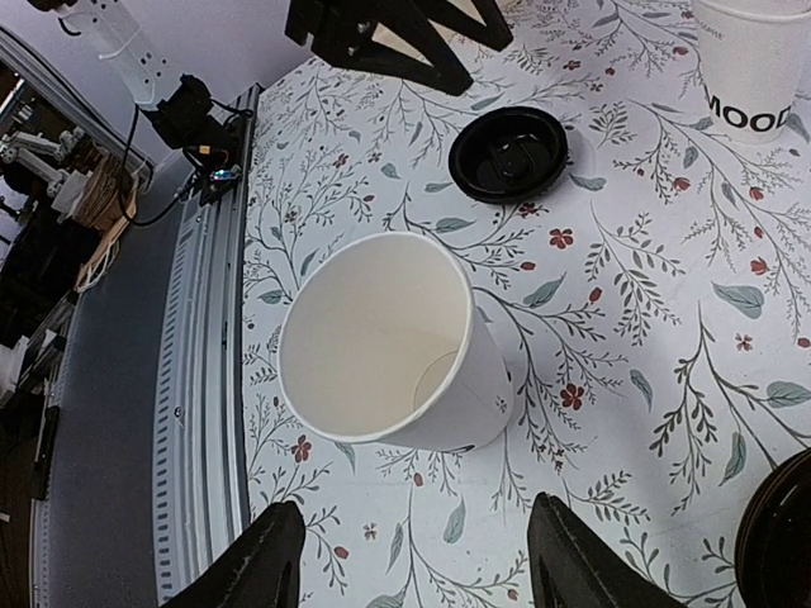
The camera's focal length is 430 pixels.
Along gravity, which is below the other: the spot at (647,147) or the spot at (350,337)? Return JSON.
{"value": "spot at (647,147)"}
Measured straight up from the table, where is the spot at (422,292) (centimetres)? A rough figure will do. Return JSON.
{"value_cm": 7}
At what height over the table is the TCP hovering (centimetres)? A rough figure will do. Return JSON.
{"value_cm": 14}
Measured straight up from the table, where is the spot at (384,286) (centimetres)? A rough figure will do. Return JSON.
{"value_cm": 9}
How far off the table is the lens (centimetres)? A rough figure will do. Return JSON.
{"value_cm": 23}
